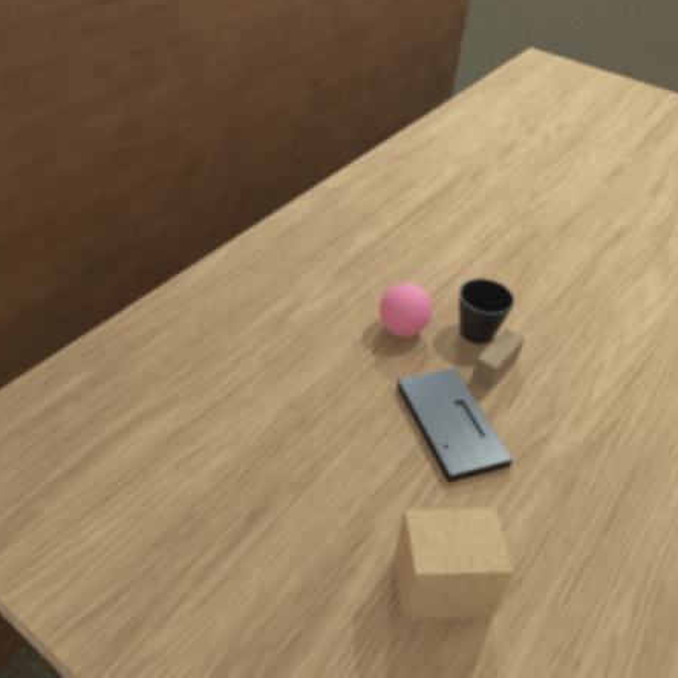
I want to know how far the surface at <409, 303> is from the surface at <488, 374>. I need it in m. approx. 0.106 m
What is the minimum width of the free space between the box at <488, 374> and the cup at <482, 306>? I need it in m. approx. 0.008 m
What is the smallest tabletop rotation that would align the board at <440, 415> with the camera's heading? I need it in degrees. approx. 23°
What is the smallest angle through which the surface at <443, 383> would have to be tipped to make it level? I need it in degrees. approx. 0°
